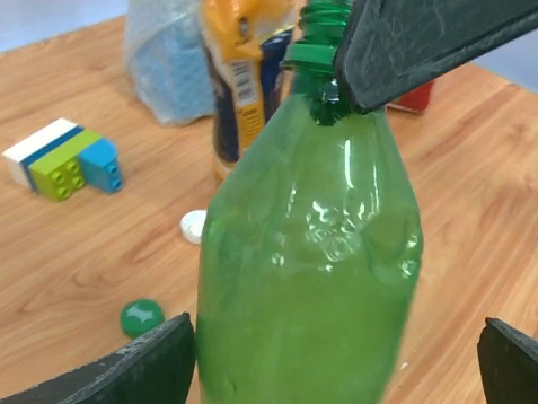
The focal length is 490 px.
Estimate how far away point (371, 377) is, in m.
0.12
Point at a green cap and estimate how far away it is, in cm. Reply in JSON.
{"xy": [142, 316], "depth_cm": 34.4}
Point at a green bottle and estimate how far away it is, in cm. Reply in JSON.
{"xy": [311, 240], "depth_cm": 11.0}
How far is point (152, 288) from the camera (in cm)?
37.7
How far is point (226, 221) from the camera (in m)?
0.12
